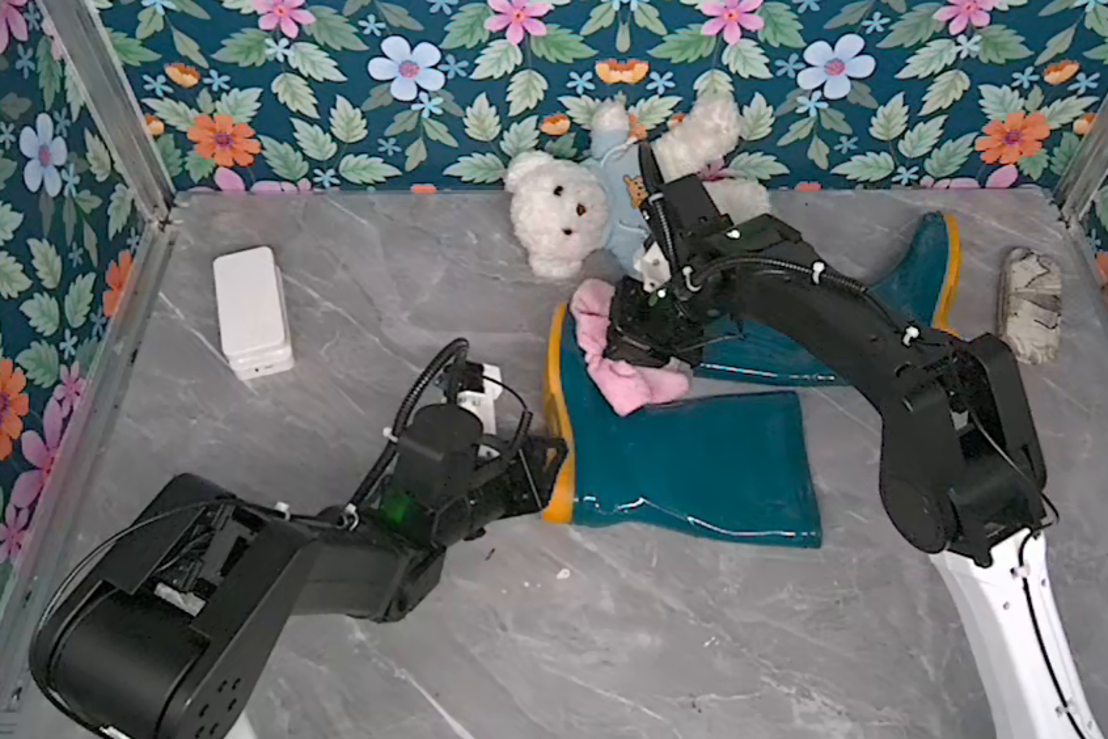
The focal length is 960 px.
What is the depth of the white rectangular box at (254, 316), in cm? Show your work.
Physical size ≈ 15.7 cm
Edge pixels: (244, 250), (263, 381)
Size in pixels = sqrt((263 - 244)^2 + (381 - 250)^2) = 132 px
Depth = focal length * physical size / size in pixels = 960 * 15.7 / 132 = 114.2 cm
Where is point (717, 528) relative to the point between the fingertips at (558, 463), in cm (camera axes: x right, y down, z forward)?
15.2, 5.9, -2.0
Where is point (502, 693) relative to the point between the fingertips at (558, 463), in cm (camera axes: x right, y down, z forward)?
-4.9, 18.7, -9.2
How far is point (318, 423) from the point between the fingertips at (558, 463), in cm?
27.0
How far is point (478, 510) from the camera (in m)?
0.809
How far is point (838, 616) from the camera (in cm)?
89.1
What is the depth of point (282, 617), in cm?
49.8
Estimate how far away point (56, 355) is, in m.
1.056
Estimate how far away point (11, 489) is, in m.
0.970
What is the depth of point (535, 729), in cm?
83.3
